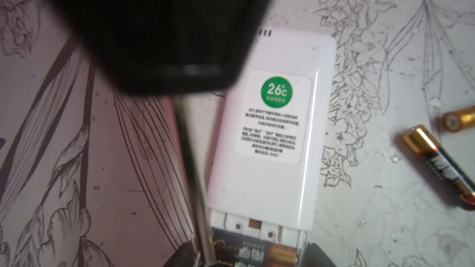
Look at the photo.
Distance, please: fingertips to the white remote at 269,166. 4.6cm, roughly.
